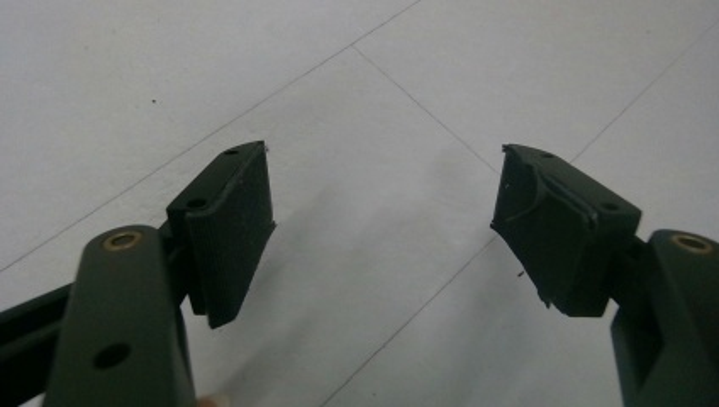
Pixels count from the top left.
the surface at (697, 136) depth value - 135mm
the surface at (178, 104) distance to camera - 137mm
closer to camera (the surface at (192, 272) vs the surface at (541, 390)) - the surface at (192, 272)
